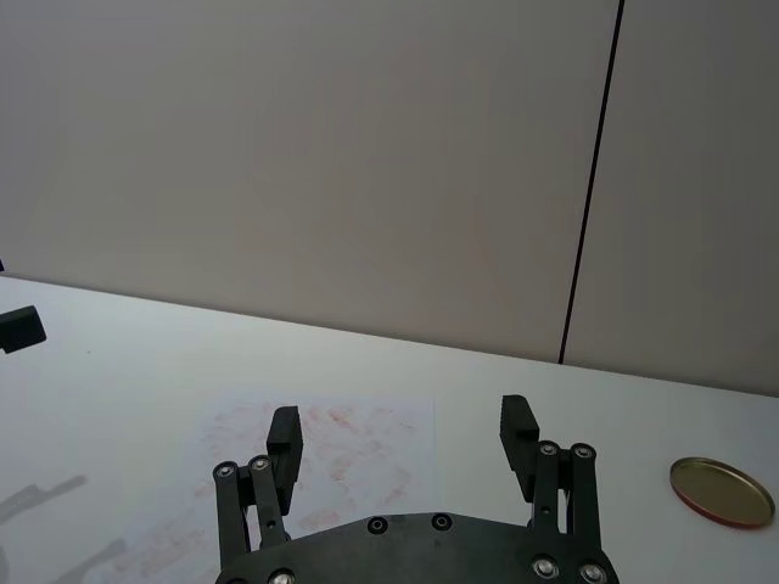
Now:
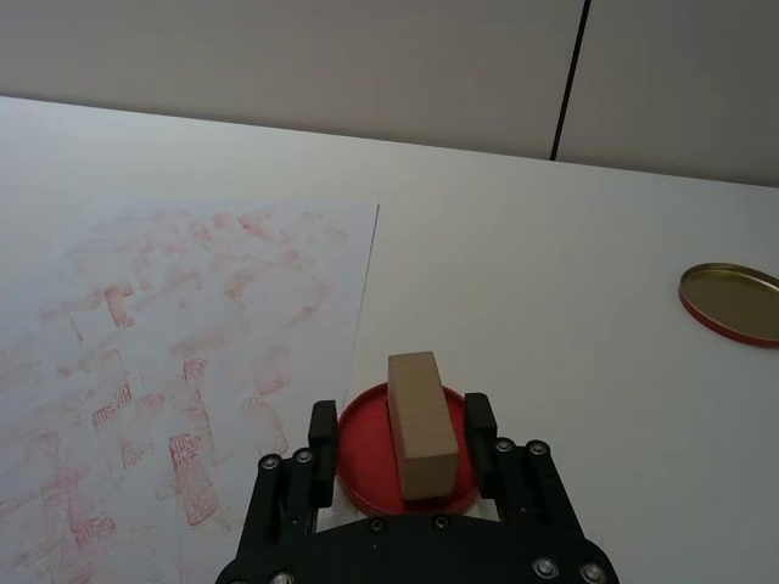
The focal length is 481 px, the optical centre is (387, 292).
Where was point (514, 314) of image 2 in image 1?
hidden
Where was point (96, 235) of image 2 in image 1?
[222, 423]
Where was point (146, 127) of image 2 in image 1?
[240, 326]
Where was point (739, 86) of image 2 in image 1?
[691, 322]
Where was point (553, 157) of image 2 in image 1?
[560, 361]
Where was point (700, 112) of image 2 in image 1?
[667, 337]
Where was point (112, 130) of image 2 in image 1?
[214, 329]
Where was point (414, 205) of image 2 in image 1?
[461, 403]
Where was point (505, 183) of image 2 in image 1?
[528, 384]
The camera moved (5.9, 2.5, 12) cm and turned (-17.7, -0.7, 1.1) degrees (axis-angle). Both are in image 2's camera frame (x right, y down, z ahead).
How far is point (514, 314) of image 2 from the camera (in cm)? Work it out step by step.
Match in image 1: hidden, so can't triangulate
Estimated depth ≈ 27.5 cm
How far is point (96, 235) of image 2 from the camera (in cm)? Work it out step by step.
Match in image 1: (222, 423)
Lens distortion: small
With the camera's turn undone = (222, 423) rotated by (17.7, 0.7, -1.1) degrees = (235, 274)
Disparity in x = 235 − 96 = 139 px
Pixels from centre = 235 − 387 = -152 px
Depth = (focal length × move right − pixels from centre × move ahead) ÷ disparity = (481 × 5.9 − (-152) × 12) ÷ 139 = (2837.9 − (-1824)) ÷ 139 = 4661.9 ÷ 139 = 33.5 cm
